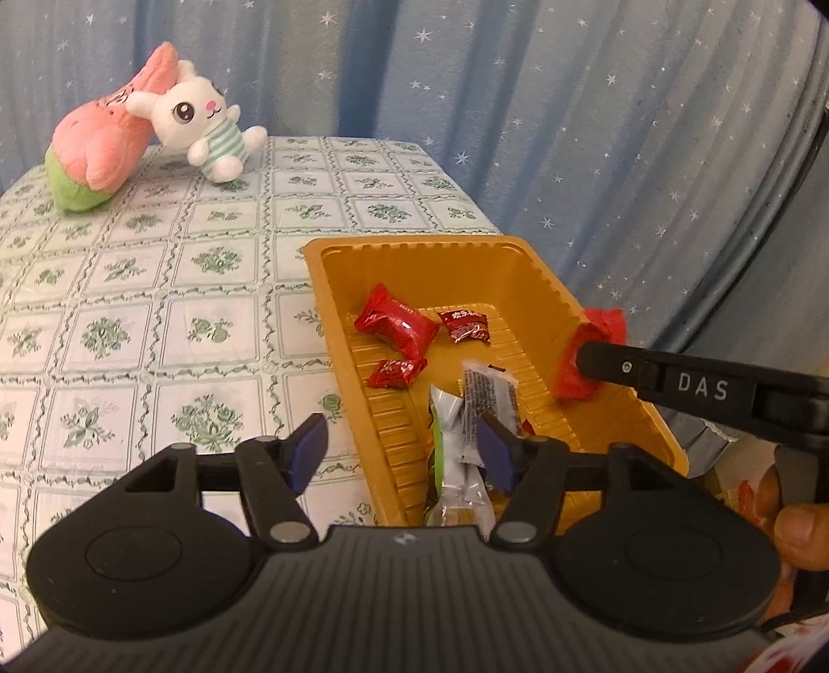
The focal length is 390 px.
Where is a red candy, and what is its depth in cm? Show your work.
Position in the image: (387, 319)
Edge pixels: (365, 304), (430, 342)
Span in pixels = √((430 − 365)² + (342 − 304)²) = 75 px
Physical span ≈ 6.0 cm
Depth = focal length × physical span ÷ span in pixels = 390 × 6.0 ÷ 75 = 31.2 cm
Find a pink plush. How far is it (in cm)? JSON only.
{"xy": [99, 141], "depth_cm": 30.0}
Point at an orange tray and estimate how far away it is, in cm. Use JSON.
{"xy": [496, 276], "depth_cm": 37.0}
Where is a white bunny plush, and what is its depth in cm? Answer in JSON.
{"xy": [191, 117], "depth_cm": 36.6}
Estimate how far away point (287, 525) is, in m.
0.062
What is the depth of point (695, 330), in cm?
95.7
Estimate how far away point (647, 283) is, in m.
1.001
